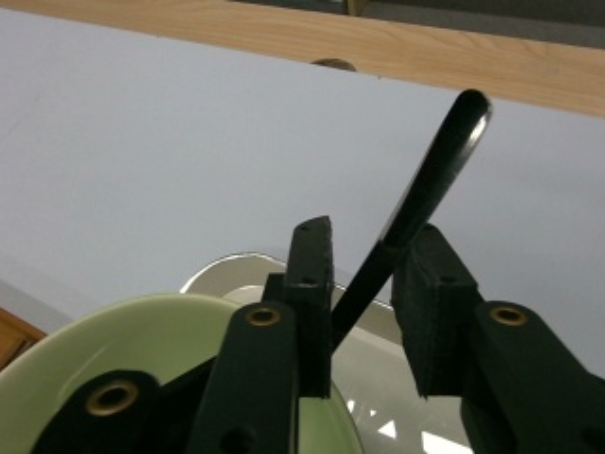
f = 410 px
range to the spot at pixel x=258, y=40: 35.6 cm
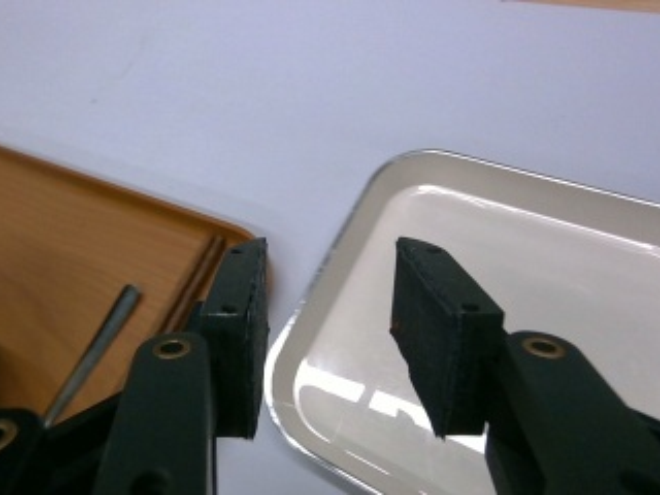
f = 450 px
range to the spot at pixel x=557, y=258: 20.3 cm
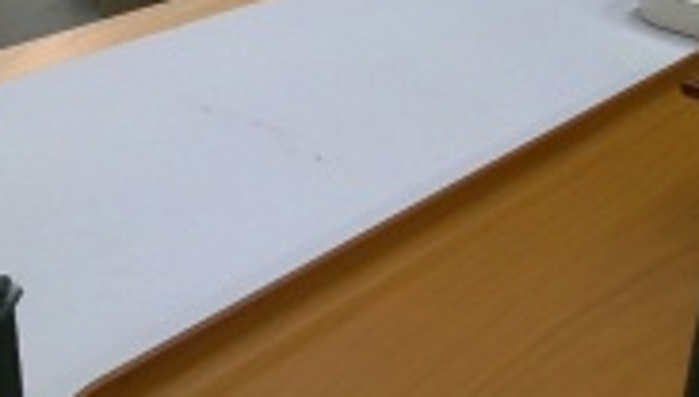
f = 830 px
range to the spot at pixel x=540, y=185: 32.2 cm
